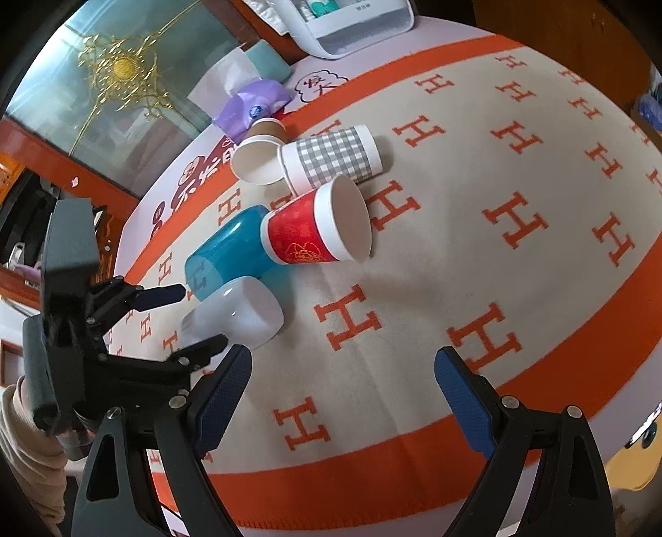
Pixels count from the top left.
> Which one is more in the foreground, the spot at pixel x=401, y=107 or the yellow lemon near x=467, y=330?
I can't tell, because I don't see any yellow lemon.
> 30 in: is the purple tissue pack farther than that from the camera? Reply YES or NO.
NO.
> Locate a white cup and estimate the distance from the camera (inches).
x=240, y=311, 7.6 in
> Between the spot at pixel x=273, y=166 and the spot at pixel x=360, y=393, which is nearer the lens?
The spot at pixel x=360, y=393 sits closer.
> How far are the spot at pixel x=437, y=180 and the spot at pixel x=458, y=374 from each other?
Close to 7.6 in.
